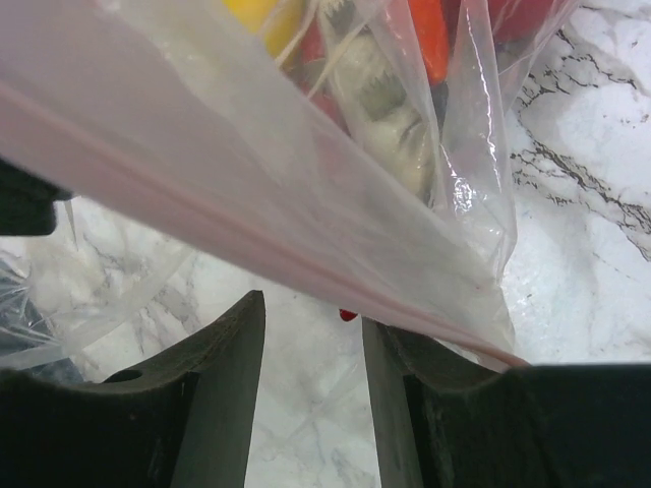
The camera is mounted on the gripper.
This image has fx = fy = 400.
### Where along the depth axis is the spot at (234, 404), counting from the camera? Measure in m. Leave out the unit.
0.097

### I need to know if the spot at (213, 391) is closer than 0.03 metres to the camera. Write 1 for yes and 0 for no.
0

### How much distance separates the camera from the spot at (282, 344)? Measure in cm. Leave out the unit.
23.3

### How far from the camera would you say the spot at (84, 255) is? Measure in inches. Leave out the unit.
10.0

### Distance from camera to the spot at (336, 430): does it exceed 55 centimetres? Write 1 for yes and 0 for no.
0

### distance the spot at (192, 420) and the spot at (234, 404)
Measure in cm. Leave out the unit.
3.0

